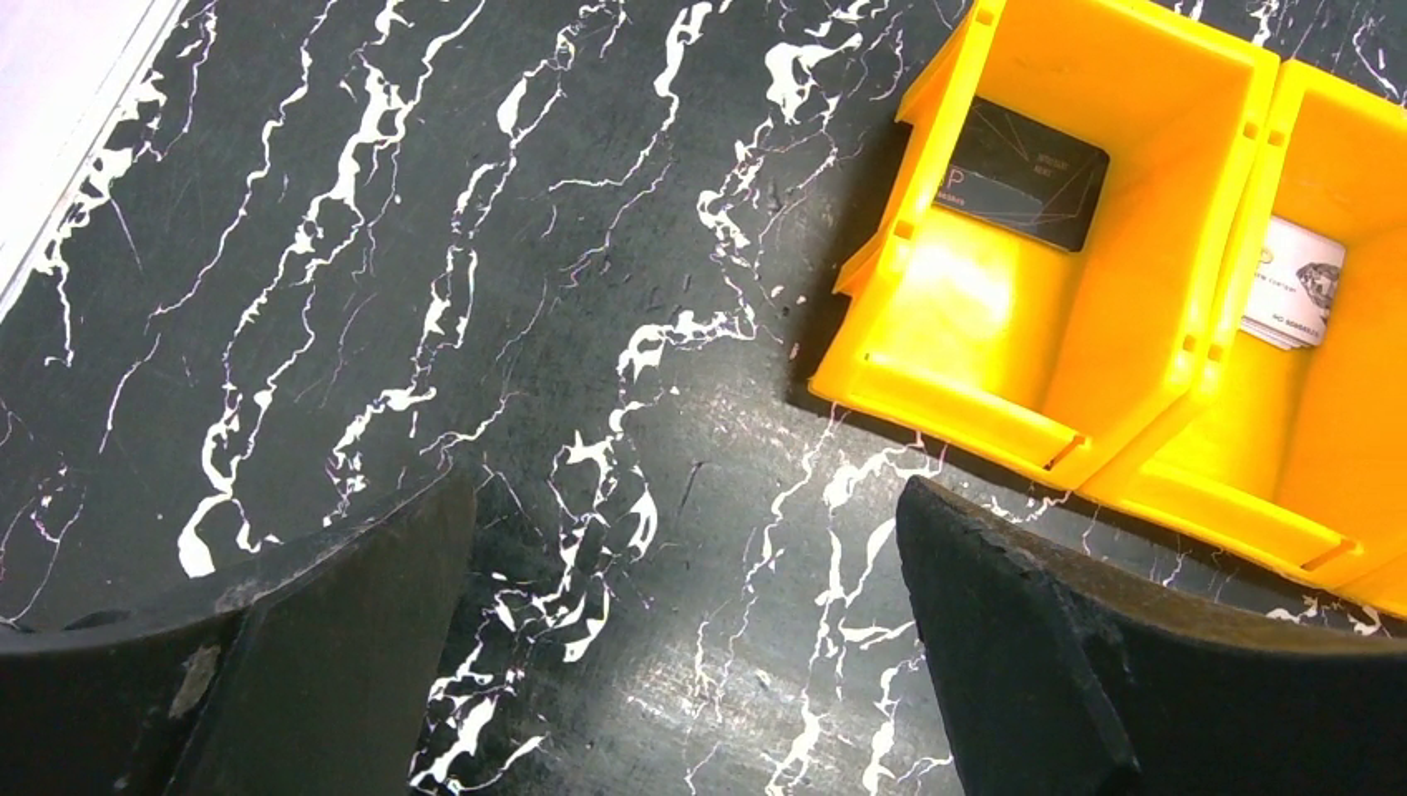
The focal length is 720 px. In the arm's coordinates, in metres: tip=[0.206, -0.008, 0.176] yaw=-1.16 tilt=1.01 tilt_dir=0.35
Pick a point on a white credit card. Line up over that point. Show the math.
White credit card: at (1301, 257)
Going straight down, the gripper lands at: (648, 493)
Error right in the image ≈ 0.312 m
Error up in the image ≈ 0.113 m
Image right, in the arm's axes = (cos(yaw), sin(yaw)) = (cos(-1.16), sin(-1.16)) = (0.399, -0.917)
Image up, in the arm's axes = (-sin(yaw), cos(yaw)) = (0.917, 0.399)
Move = error right × image right + error up × image up = 0.312 × (0.399, -0.917) + 0.113 × (0.917, 0.399) = (0.228, -0.241) m
Target = tip + move = (0.206, -0.008) + (0.228, -0.241) = (0.434, -0.249) m
Length of the move = √(0.228² + (-0.241)²) = 0.332 m
Lined up before the move (within 0.02 m)? 0.332 ≥ 0.02, so no
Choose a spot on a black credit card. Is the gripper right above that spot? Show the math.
Black credit card: at (1027, 173)
Going straight down, the gripper lands at: (648, 493)
Error right in the image ≈ 0.175 m
Error up in the image ≈ 0.149 m
Image right, in the arm's axes = (cos(yaw), sin(yaw)) = (cos(-1.16), sin(-1.16)) = (0.399, -0.917)
Image up, in the arm's axes = (-sin(yaw), cos(yaw)) = (0.917, 0.399)
Move = error right × image right + error up × image up = 0.175 × (0.399, -0.917) + 0.149 × (0.917, 0.399) = (0.206, -0.101) m
Target = tip + move = (0.206, -0.008) + (0.206, -0.101) = (0.412, -0.109) m
Length of the move = √(0.206² + (-0.101)²) = 0.229 m
Lined up (within 0.02 m)? 0.229 ≥ 0.02, so no
